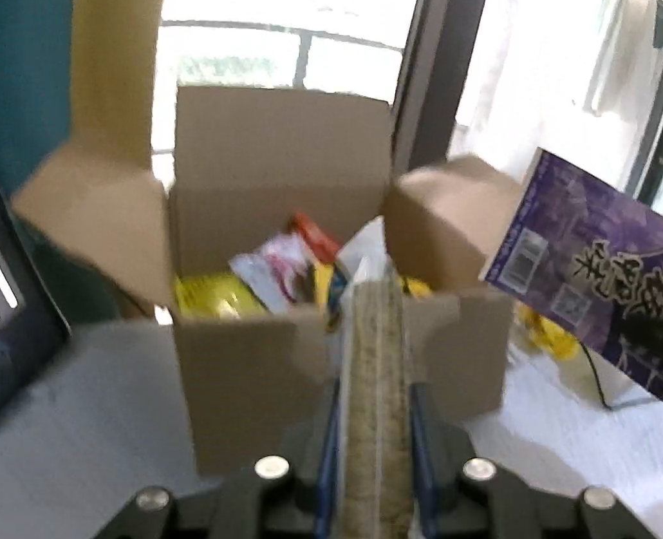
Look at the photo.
need distance the spot at <391, 532> to the spot at <315, 371>
(A) 14.7 in
(B) 3.1 in
(C) 6.8 in
Answer: C
need distance the spot at <196, 403> to the spot at <607, 518>
(A) 8.6 in
(B) 4.6 in
(C) 1.3 in
(D) 2.5 in
Answer: A
need distance the spot at <452, 490> to the spot at <119, 22>
(A) 9.1 in
(B) 5.7 in
(C) 23.9 in
(D) 14.8 in
Answer: D
For this image, is the camera closer to the spot at <315, 371> or not, when compared with the spot at <452, 490>?
(A) Yes
(B) No
Answer: B
Is it the case that the spot at <183, 144> is closer to the camera than the spot at <119, 22>?
(A) Yes
(B) No
Answer: B
From where the camera stands, is the spot at <196, 403> or the spot at <607, 518> closer?
(A) the spot at <196, 403>
(B) the spot at <607, 518>
Answer: B
What is the depth value of the spot at <391, 532>?
(A) 1.4 in
(B) 3.0 in
Answer: B
